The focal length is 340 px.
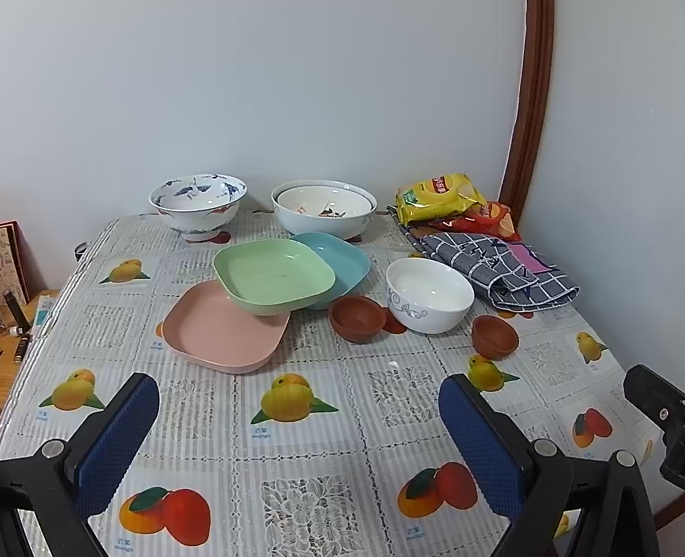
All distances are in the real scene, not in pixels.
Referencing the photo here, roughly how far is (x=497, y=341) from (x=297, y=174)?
0.506 meters

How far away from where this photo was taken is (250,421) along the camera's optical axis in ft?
0.979

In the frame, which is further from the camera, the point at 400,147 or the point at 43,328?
the point at 400,147

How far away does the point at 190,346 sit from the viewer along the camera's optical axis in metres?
0.360

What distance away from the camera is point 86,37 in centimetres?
38.7

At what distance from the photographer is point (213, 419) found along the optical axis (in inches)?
11.45

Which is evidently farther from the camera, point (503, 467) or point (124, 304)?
point (124, 304)

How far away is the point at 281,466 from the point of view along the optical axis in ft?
0.869

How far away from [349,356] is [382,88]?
0.551m

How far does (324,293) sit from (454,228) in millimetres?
406

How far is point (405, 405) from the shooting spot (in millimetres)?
339

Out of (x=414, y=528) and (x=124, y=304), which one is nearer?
(x=414, y=528)

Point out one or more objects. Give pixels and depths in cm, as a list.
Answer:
- blue plate [344, 265]: 51.7 cm
- pink plate [224, 332]: 38.4 cm
- fruit-print tablecloth [305, 425]: 30.5 cm
- white bowl [428, 294]: 47.6 cm
- blue-patterned bowl [196, 201]: 61.3 cm
- green square plate [273, 280]: 44.2 cm

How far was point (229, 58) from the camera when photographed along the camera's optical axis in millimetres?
517

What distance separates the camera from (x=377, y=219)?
2.359 ft

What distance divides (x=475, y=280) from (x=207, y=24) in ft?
2.144

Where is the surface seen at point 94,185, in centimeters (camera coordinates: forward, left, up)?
(56.0, 52.8, 20.7)

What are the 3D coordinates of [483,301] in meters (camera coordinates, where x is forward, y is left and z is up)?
(0.508, -0.228, -0.036)
